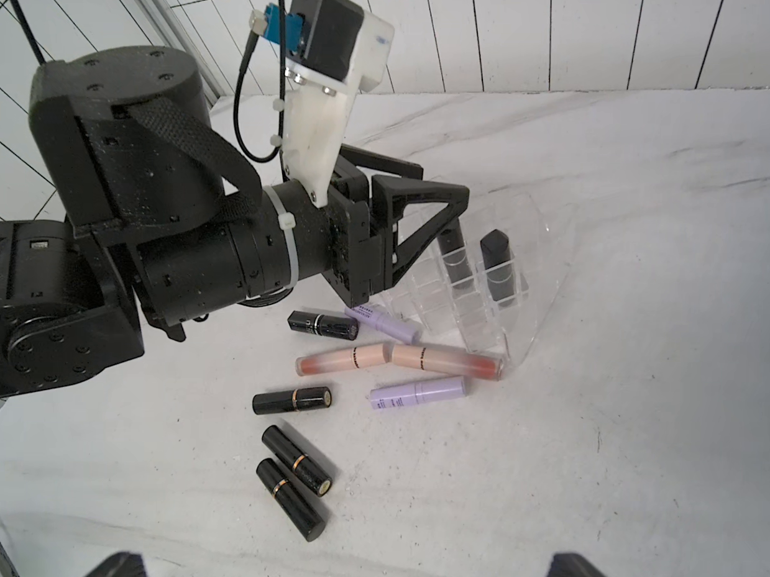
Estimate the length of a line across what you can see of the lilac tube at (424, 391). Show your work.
True span ≈ 8.2 cm
Edges: (370, 401), (465, 385)
Span in pixels = √((465 − 370)² + (401 − 385)²) = 96 px
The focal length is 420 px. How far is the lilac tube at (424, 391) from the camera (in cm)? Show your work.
Distance = focal length × true span ÷ span in pixels = 420 × 8.2 ÷ 96 = 35.9 cm
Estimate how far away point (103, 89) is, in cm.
15.6
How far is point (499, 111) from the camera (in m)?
0.469
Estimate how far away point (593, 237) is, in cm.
36.3
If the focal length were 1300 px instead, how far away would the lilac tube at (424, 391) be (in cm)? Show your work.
Distance = focal length × true span ÷ span in pixels = 1300 × 8.2 ÷ 96 = 111.0 cm
